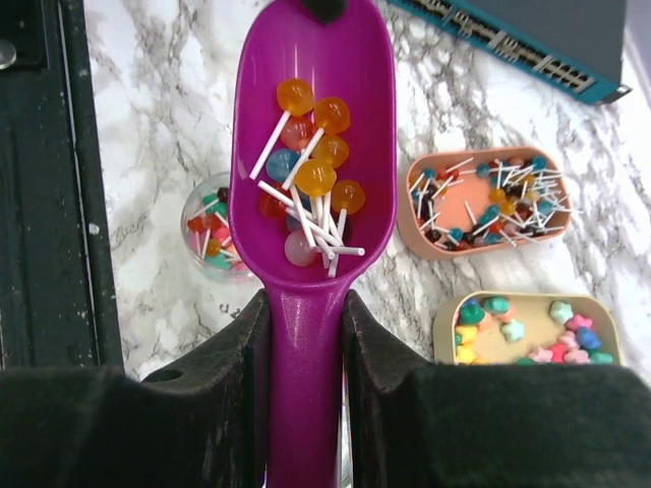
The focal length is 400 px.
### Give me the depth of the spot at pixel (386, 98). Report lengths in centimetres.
I'd estimate 14.4 centimetres.

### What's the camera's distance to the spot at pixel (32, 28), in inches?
About 13.9 inches from the camera.

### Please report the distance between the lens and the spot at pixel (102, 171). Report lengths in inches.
It's about 13.7 inches away.

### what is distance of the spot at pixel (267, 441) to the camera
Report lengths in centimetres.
The depth is 11.5 centimetres.

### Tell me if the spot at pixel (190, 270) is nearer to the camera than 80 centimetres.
yep

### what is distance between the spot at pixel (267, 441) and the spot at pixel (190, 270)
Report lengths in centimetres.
The distance is about 25.5 centimetres.

